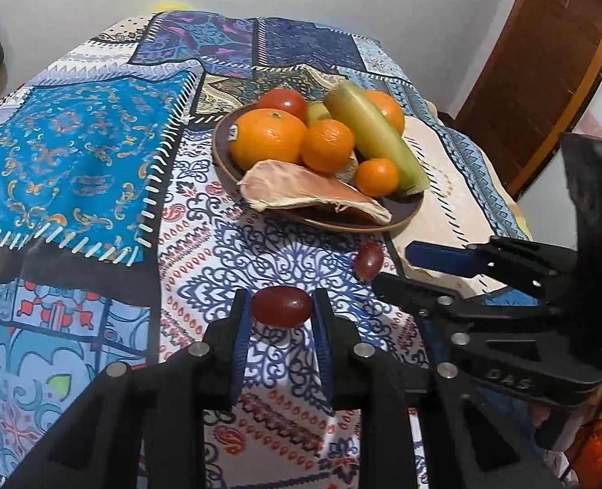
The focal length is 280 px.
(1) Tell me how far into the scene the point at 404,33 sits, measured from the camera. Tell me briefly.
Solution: The point at 404,33 is at a depth of 120.5 centimeters.
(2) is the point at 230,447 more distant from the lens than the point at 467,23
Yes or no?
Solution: No.
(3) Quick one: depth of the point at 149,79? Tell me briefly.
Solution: The point at 149,79 has a depth from the camera of 26.9 centimeters.
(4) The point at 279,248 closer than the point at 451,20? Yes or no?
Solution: Yes.
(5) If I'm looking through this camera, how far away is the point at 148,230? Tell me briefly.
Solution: Relative to the camera, the point at 148,230 sits at a depth of 15.9 centimeters.
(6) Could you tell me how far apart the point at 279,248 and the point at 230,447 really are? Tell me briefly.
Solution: The 3D distance between the point at 279,248 and the point at 230,447 comes to 12.8 centimeters.
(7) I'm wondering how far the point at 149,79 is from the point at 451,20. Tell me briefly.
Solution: Measured point to point, the point at 451,20 and the point at 149,79 are 190.3 centimeters apart.
